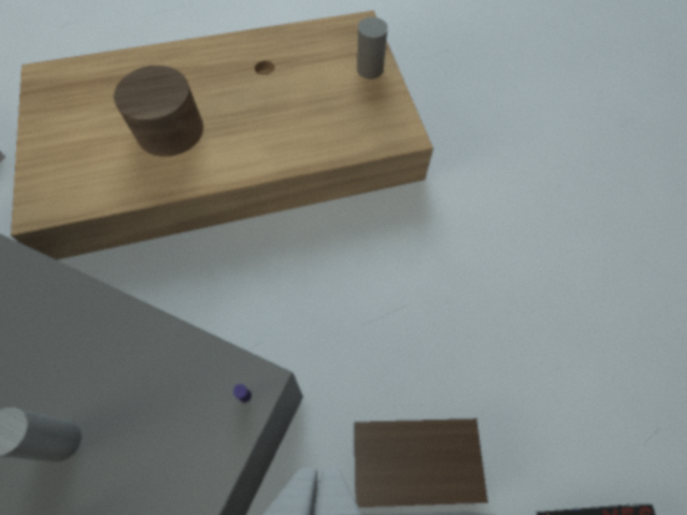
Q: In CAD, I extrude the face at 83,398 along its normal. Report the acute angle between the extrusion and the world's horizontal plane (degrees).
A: About 90 deg
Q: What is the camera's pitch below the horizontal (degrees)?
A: About 65 deg
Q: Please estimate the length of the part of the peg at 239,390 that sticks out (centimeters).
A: About 1cm
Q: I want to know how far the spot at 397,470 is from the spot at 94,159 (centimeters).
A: About 20cm
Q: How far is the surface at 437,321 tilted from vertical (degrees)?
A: About 90 deg
